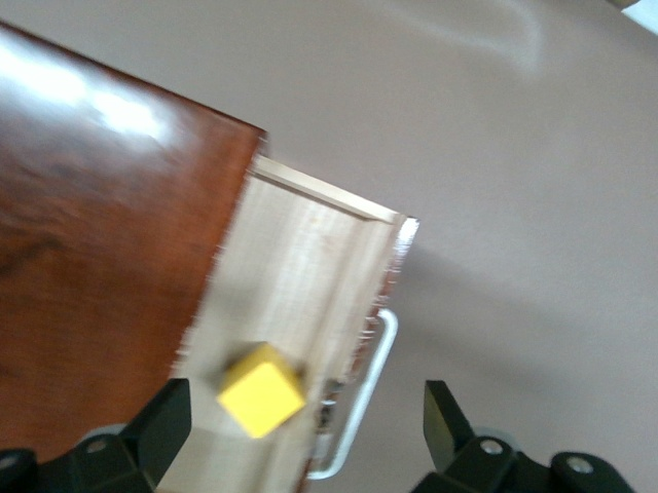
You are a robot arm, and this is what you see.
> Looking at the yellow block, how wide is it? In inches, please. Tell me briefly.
About 2.7 inches.
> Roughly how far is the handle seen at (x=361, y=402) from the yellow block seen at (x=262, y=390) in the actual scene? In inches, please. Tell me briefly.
About 3.6 inches apart.
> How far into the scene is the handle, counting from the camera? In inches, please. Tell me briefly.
About 14.1 inches from the camera.
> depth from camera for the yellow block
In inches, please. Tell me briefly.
Maybe 12.9 inches.
